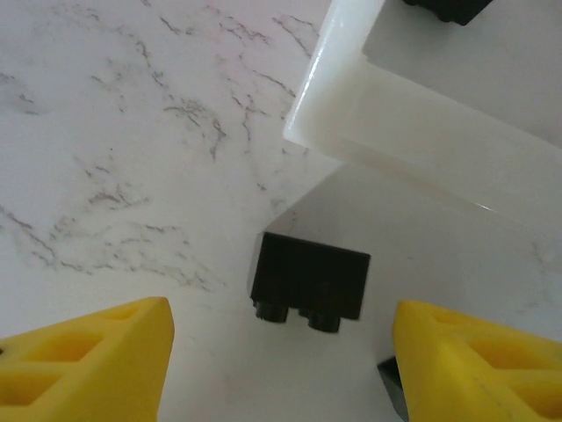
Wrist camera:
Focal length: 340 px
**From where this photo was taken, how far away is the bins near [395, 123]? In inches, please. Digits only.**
3.7

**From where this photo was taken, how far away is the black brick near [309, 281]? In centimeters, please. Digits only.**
10.6

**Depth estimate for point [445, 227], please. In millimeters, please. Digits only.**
136

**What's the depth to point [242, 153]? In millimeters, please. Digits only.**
128

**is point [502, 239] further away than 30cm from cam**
no

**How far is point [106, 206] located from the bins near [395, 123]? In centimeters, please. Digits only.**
9.9

